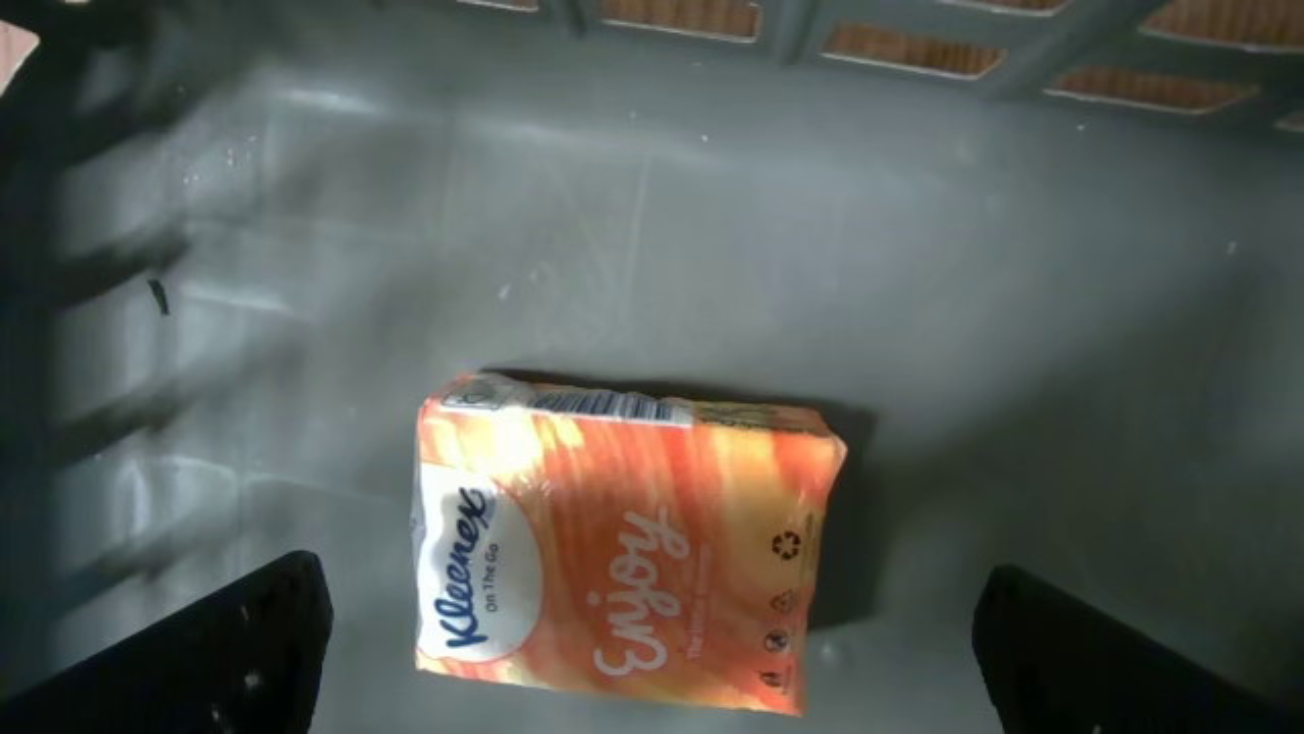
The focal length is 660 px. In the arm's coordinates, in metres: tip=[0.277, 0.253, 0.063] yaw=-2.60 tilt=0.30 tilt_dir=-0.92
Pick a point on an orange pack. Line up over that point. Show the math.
Orange pack: pixel (618, 510)
Where the gripper would land: (655, 556)
Error right in the picture ≈ -0.006 m
Error up in the picture ≈ 0.008 m
Picture right, in the arm's axes = (cos(yaw), sin(yaw)) = (cos(-2.60), sin(-2.60)) = (-0.857, -0.516)
Picture up, in the arm's axes = (-sin(yaw), cos(yaw)) = (0.516, -0.857)
Move = error right × picture right + error up × picture up = -0.006 × (-0.857, -0.516) + 0.008 × (0.516, -0.857) = (0.009, -0.004) m
New position = tip + move = (0.277, 0.253) + (0.009, -0.004) = (0.286, 0.249) m
Length of the move = √(0.009² + (-0.004)²) = 0.010 m
Already lined up (within 0.02 m)? 0.010 < 0.02, so yes
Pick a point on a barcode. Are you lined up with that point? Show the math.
Barcode: pixel (600, 404)
Where the gripper would land: (655, 556)
Error right in the picture ≈ -0.010 m
Error up in the picture ≈ 0.025 m
Picture right, in the arm's axes = (cos(yaw), sin(yaw)) = (cos(-2.60), sin(-2.60)) = (-0.857, -0.516)
Picture up, in the arm's axes = (-sin(yaw), cos(yaw)) = (0.516, -0.857)
Move = error right × picture right + error up × picture up = -0.010 × (-0.857, -0.516) + 0.025 × (0.516, -0.857) = (0.021, -0.016) m
New position = tip + move = (0.277, 0.253) + (0.021, -0.016) = (0.298, 0.237) m
Length of the move = √(0.021² + (-0.016)²) = 0.026 m
Lined up (within 0.02 m)? 0.026 ≥ 0.02, so no
